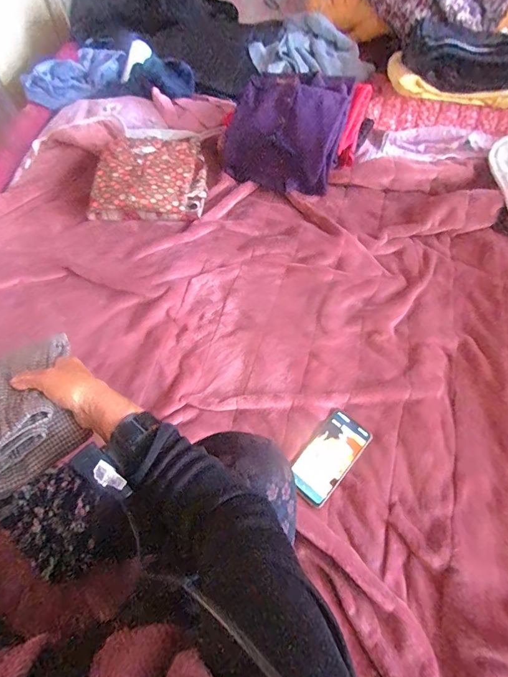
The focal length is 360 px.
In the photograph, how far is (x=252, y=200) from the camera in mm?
905

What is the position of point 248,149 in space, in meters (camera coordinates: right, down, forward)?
(-0.017, -0.467, 0.890)

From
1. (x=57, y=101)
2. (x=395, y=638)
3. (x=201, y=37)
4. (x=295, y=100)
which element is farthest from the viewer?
(x=201, y=37)

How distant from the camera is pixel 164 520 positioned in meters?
0.334

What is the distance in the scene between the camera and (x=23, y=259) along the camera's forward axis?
80.7 centimetres

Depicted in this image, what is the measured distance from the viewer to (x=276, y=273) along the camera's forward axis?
2.674 ft

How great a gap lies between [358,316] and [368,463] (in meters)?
0.294

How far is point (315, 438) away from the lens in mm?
666

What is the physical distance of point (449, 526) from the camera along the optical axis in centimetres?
58.4

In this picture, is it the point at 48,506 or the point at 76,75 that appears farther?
the point at 76,75

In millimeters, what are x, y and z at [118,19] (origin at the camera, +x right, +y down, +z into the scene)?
(-548, -1284, 1403)

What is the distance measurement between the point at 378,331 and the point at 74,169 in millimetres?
870

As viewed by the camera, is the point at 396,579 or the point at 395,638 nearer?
the point at 395,638

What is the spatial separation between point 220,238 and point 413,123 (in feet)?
2.113

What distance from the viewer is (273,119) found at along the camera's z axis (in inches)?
33.88

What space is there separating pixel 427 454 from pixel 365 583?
0.231m

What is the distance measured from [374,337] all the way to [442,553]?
380mm

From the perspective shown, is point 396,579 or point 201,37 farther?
point 201,37

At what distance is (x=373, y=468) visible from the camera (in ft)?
2.107

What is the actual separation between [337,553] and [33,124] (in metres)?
1.385

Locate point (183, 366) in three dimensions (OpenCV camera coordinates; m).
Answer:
(-0.144, 0.057, 0.714)

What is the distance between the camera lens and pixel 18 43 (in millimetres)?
1485

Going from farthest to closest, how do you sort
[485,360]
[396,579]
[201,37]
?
[201,37] → [485,360] → [396,579]
